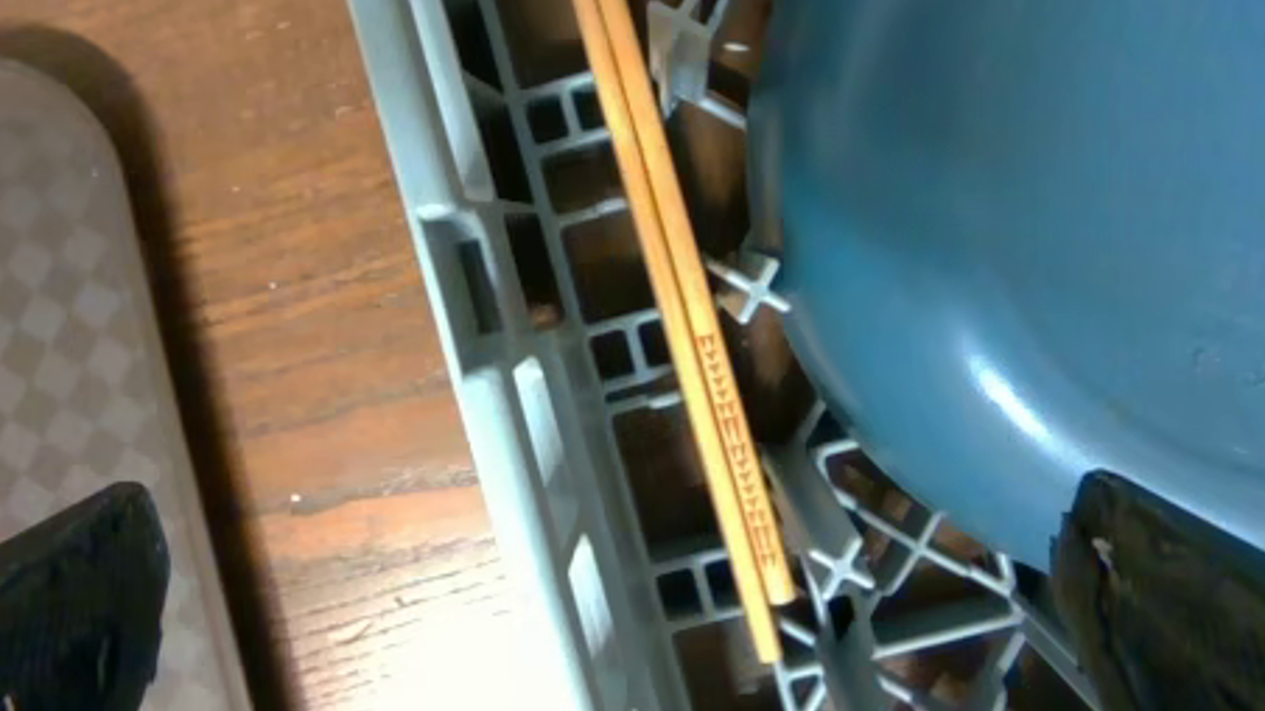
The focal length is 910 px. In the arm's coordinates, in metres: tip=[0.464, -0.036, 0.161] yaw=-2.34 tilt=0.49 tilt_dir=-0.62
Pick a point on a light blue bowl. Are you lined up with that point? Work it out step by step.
Light blue bowl: pixel (1123, 160)
Where the gripper would land: (643, 387)
Error right in the image ≈ 0.086 m
Error up in the image ≈ 0.050 m
Image right, in the arm's axes = (cos(yaw), sin(yaw)) = (cos(-2.34), sin(-2.34)) = (-0.696, -0.718)
Image up, in the arm's axes = (-sin(yaw), cos(yaw)) = (0.718, -0.696)
Move = error right × image right + error up × image up = 0.086 × (-0.696, -0.718) + 0.050 × (0.718, -0.696) = (-0.024, -0.097) m
Target = tip + move = (0.464, -0.036) + (-0.024, -0.097) = (0.440, -0.133) m
Length of the move = √((-0.024)² + (-0.097)²) = 0.100 m
Lined up (within 0.02 m)? 0.100 ≥ 0.02, so no
